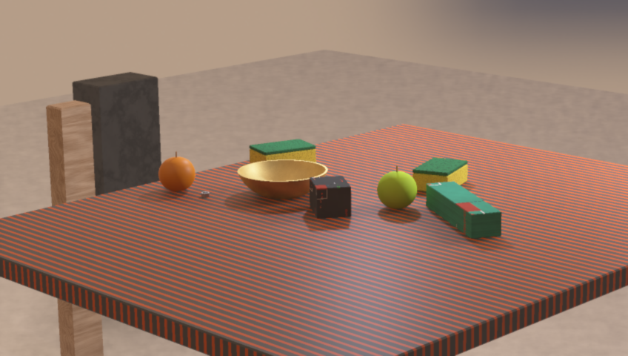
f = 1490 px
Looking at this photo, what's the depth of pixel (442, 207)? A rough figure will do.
225 cm.

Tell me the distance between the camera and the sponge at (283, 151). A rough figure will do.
257 cm.

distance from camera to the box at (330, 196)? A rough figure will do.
226 cm.

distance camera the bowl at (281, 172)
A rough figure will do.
246 cm.

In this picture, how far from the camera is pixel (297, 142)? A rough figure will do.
262 cm.

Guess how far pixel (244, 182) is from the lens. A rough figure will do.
237 cm.

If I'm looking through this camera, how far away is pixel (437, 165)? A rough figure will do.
243 cm.

